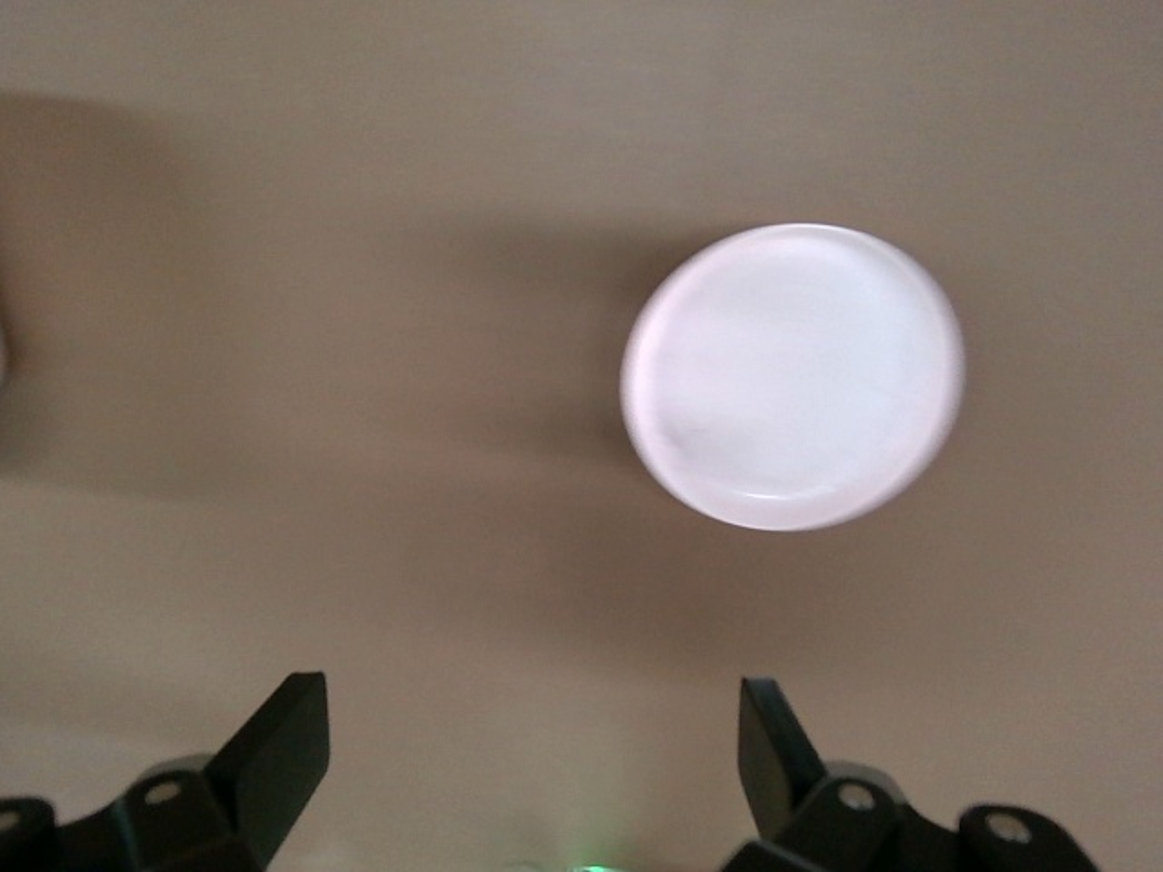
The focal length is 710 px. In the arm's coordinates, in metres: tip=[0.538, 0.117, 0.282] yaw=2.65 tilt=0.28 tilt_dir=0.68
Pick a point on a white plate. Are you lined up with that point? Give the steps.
White plate: at (793, 362)
Where the gripper would land: (614, 367)
Error right in the image ≈ 0.106 m
Error up in the image ≈ 0.006 m
Image right, in the arm's axes = (cos(yaw), sin(yaw)) = (cos(2.65), sin(2.65)) = (-0.882, 0.472)
Image up, in the arm's axes = (-sin(yaw), cos(yaw)) = (-0.472, -0.882)
Move = error right · image right + error up · image up = 0.106 · (-0.882, 0.472) + 0.006 · (-0.472, -0.882) = (-0.096, 0.045) m
Target = tip + move = (0.538, 0.117) + (-0.096, 0.045) = (0.442, 0.162) m
Distance to move = √((-0.096)² + 0.045²) = 0.106 m
Lined up (within 0.02 m)? 0.106 ≥ 0.02, so no
